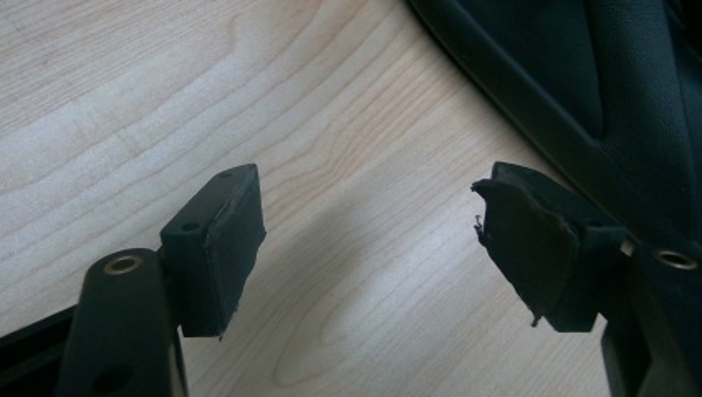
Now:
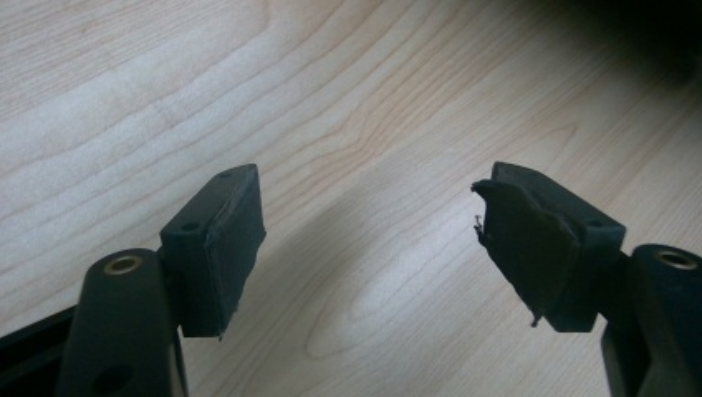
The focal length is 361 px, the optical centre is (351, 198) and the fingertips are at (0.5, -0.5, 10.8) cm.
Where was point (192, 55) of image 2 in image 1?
[156, 82]
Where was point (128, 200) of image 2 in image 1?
[91, 232]
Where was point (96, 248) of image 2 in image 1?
[59, 282]
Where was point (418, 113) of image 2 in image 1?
[389, 131]
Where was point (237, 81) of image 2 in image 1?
[202, 107]
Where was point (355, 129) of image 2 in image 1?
[323, 151]
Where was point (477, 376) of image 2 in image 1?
out of view
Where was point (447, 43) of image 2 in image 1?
[419, 58]
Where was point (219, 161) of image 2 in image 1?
[184, 188]
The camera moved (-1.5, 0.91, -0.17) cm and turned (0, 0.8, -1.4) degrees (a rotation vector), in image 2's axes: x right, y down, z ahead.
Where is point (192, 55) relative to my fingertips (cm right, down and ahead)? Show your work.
In image 1: (156, 82)
Lens distortion: small
Without the rotation = (156, 82) rotated by (0, -0.8, 1.4) degrees = (152, 76)
Parallax in x = 152 − 192 = -40 px
Pixels from centre = 152 − 351 = -199 px
Depth = (focal length × move right − pixels from centre × move ahead) ÷ parallax = (361 × (-1.5) − (-199) × (-0.17)) ÷ (-40) = (-541.5 − 33.83) ÷ (-40) = -575.33 ÷ (-40) = 14.4 cm
Right of the camera = (x − centre x) × depth ÷ focal length = (192 − 351) × 14.4 ÷ 361 = -6.3 cm
Down from the camera = (y − centre y) × depth ÷ focal length = (55 − 198) × 14.4 ÷ 361 = -5.7 cm
From the fingertips = (right, down, depth) − fingertips = (-6.3, -5.7, 14.4) − (0.5, -0.5, 10.8) = (-6.8, -5.2, 3.6) cm
Between the fingers? no
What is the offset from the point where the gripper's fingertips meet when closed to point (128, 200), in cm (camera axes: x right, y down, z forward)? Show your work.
In image 1: (91, 232)
Lens distortion: small
Without the rotation = (91, 232) rotated by (0, -0.8, 1.4) degrees = (83, 226)
Parallax in x = 83 − 128 = -45 px
Pixels from centre = 83 − 351 = -268 px
Depth = (focal length × move right − pixels from centre × move ahead) ÷ parallax = (361 × (-1.5) − (-268) × (-0.17)) ÷ (-45) = (-541.5 − 45.56) ÷ (-45) = -587.06 ÷ (-45) = 13.0 cm
Right of the camera = (x − centre x) × depth ÷ focal length = (128 − 351) × 13.0 ÷ 361 = -8.0 cm
Down from the camera = (y − centre y) × depth ÷ focal length = (200 − 198) × 13.0 ÷ 361 = 0.1 cm
From the fingertips = (right, down, depth) − fingertips = (-8.0, 0.1, 13.0) − (0.5, -0.5, 10.8) = (-8.5, 0.6, 2.2) cm
Between the fingers? no
